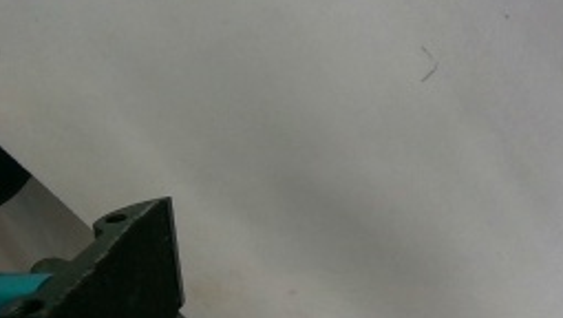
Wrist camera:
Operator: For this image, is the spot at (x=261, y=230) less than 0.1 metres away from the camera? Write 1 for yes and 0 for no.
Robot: 0
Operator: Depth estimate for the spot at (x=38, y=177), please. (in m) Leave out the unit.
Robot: 0.136
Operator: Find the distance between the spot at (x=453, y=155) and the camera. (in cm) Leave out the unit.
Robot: 12.2
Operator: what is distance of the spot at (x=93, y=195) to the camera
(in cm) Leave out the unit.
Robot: 13.6
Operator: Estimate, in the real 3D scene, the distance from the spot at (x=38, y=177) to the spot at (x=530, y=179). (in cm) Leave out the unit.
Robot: 13.1
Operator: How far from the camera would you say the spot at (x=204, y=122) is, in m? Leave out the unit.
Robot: 0.128
